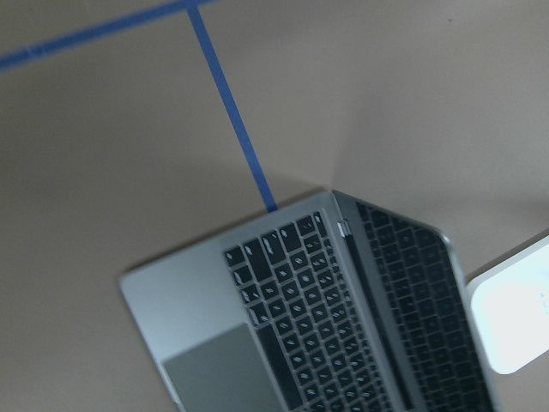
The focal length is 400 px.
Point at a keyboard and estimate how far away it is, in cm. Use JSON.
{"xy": [285, 270], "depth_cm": 38.5}
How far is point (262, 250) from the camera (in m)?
0.378
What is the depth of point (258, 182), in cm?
37.7
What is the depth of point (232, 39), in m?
0.359
